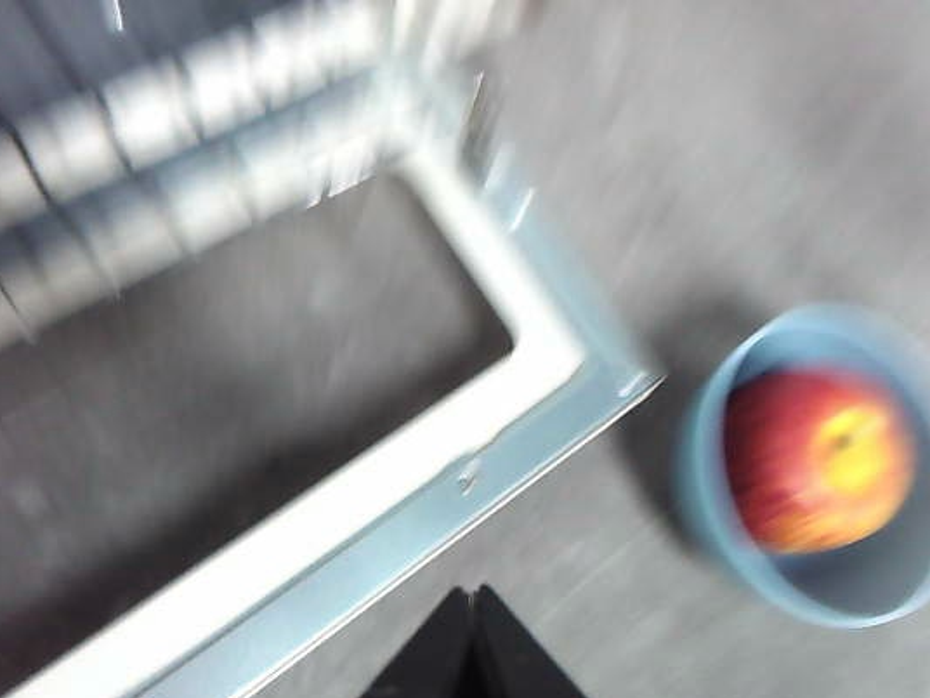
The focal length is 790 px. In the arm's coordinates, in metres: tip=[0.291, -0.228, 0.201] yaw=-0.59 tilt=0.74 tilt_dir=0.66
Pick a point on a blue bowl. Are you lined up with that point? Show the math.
Blue bowl: at (866, 582)
Going straight down, the gripper lands at: (341, 657)
Offset right in the picture: about 0.207 m
Offset up in the picture: about 0.029 m
Picture right, in the arm's axes = (cos(yaw), sin(yaw)) = (cos(-0.59), sin(-0.59)) = (0.831, -0.556)
Picture up, in the arm's axes = (-sin(yaw), cos(yaw)) = (0.556, 0.831)
Move = offset right * picture right + offset up * picture up = 0.207 * (0.831, -0.556) + 0.029 * (0.556, 0.831) = (0.188, -0.091) m
Goal = tip + move = (0.291, -0.228) + (0.188, -0.091) = (0.479, -0.319) m
Distance to move = sqrt(0.188^2 + (-0.091)^2) = 0.209 m
Lined up (within 0.02 m)? 0.209 >= 0.02, so no
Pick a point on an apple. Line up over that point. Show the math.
Apple: at (819, 443)
Going straight down, the gripper lands at: (341, 657)
Offset right in the picture: about 0.170 m
Offset up in the picture: about 0.077 m
Picture right, in the arm's axes = (cos(yaw), sin(yaw)) = (cos(-0.59), sin(-0.59)) = (0.831, -0.556)
Picture up, in the arm's axes = (-sin(yaw), cos(yaw)) = (0.556, 0.831)
Move = offset right * picture right + offset up * picture up = 0.170 * (0.831, -0.556) + 0.077 * (0.556, 0.831) = (0.184, -0.031) m
Goal = tip + move = (0.291, -0.228) + (0.184, -0.031) = (0.475, -0.259) m
Distance to move = sqrt(0.184^2 + (-0.031)^2) = 0.187 m
Lined up already (within 0.02 m)? 0.187 >= 0.02, so no
